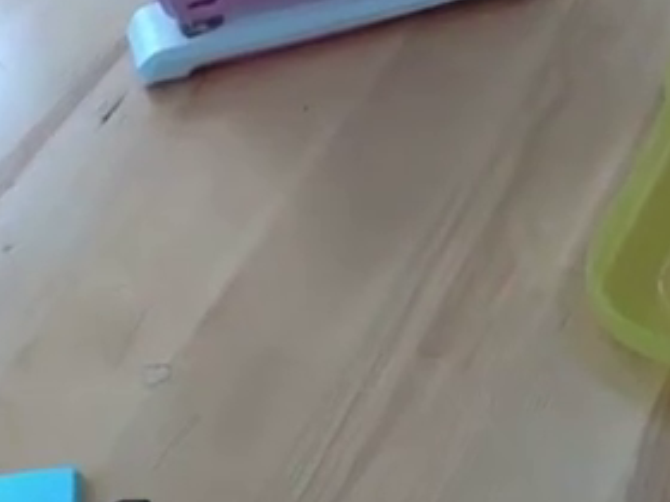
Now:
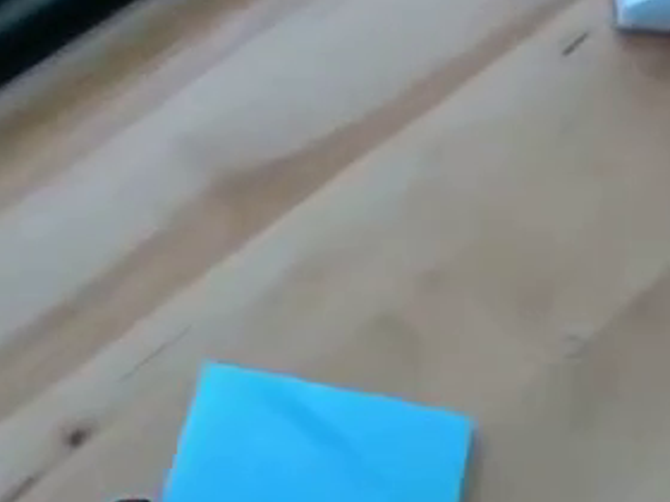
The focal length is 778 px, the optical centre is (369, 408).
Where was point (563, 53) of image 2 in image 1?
[103, 120]
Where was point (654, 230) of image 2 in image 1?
[212, 248]
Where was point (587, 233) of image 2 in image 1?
[153, 269]
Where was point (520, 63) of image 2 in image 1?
[67, 142]
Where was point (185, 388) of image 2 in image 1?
out of view
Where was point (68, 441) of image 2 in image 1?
out of view
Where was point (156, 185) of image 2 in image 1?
out of view
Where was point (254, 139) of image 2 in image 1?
out of view
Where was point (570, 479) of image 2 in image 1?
[179, 490]
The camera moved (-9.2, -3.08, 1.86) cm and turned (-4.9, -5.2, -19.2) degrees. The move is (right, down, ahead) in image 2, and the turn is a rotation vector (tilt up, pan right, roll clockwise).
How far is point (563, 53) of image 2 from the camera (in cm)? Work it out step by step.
Same point in image 1: (103, 120)
Lens distortion: small
With the camera's turn undone = (103, 120) rotated by (4.9, 5.2, 19.2) degrees = (291, -13)
Shift in x = 291 − 563 = -272 px
Pixels from centre = 291 − 369 = -78 px
Depth = (focal length × move right − pixels from centre × move ahead) ÷ shift = (778 × (-9.2) − (-78) × 1.86) ÷ (-272) = (-7157.6 − (-145.08)) ÷ (-272) = -7012.52 ÷ (-272) = 25.8 cm
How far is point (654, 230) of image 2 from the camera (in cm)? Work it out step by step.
Same point in image 1: (212, 248)
Lens distortion: small
With the camera's turn undone = (212, 248) rotated by (4.9, 5.2, 19.2) degrees = (353, 149)
Shift in x = 353 − 654 = -301 px
Pixels from centre = 353 − 369 = -16 px
Depth = (focal length × move right − pixels from centre × move ahead) ÷ shift = (778 × (-9.2) − (-16) × 1.86) ÷ (-301) = (-7157.6 − (-29.76)) ÷ (-301) = -7127.84 ÷ (-301) = 23.7 cm
